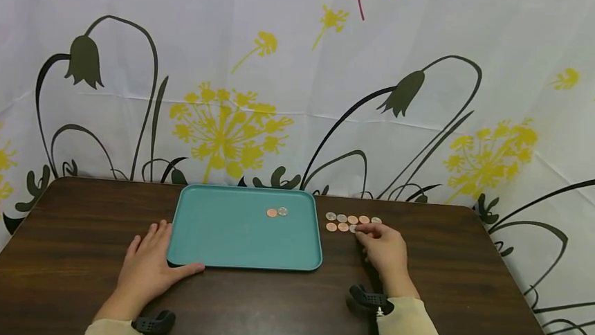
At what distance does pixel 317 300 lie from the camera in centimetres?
63.3

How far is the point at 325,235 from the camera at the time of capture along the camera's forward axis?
0.751 m

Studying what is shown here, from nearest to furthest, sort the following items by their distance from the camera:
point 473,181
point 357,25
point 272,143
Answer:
point 357,25, point 272,143, point 473,181

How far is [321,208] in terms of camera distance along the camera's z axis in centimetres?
81.6

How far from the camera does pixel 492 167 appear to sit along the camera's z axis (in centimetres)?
81.0

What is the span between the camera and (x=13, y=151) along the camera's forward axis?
589mm

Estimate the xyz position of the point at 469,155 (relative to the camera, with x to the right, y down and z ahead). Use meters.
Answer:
(0.376, -0.029, 0.773)

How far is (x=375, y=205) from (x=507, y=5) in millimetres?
511

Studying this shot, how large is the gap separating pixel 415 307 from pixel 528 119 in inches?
20.24

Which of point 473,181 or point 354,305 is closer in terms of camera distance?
point 354,305

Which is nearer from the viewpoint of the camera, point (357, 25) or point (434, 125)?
point (357, 25)

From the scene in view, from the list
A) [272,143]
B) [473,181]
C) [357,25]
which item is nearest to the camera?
[357,25]

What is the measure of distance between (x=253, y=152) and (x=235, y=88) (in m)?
0.172

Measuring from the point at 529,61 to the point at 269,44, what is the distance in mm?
480

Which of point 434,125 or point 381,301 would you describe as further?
point 434,125

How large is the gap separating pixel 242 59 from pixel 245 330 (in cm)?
52.1

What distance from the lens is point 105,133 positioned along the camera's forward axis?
0.691 m

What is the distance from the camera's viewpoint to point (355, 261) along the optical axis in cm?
71.7

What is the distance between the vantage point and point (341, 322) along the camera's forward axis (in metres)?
0.612

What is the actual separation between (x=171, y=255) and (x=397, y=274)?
0.414 metres

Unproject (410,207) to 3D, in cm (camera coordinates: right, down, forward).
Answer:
(28.1, 11.1, 87.4)

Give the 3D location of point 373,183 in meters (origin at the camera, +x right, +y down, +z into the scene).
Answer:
(0.182, 0.043, 0.837)

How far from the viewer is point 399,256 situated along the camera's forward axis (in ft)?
2.145
